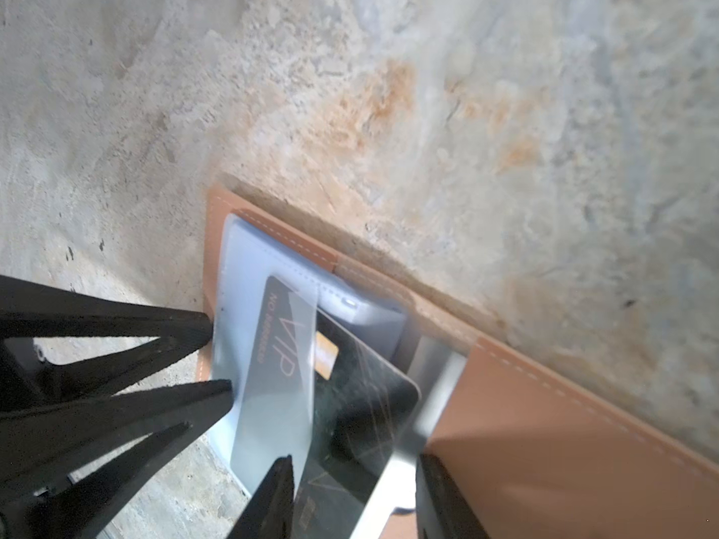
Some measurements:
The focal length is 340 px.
- What about the tan cover at [578, 485], within 3 inches of the jaw tips?
1. Yes 2. No
- 1.
- For the fingers to point straight at the black card at [366, 401], how much horizontal and vertical travel is needed in inches?
- Right 0.1 inches / up 0.3 inches
- Along the tool's pointing axis, how far past the tip is the black card at [366, 401]?
1. 0.6 inches 2. 1.9 inches 3. 3.2 inches 4. 1.1 inches
- 1.
